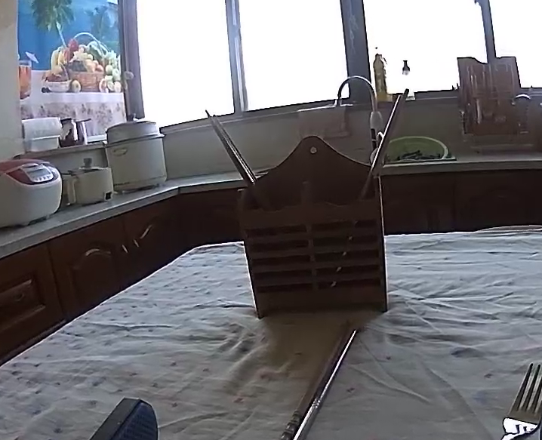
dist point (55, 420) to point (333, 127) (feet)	6.4
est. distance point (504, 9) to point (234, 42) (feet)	4.7
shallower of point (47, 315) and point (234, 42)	point (47, 315)
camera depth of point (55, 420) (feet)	1.1
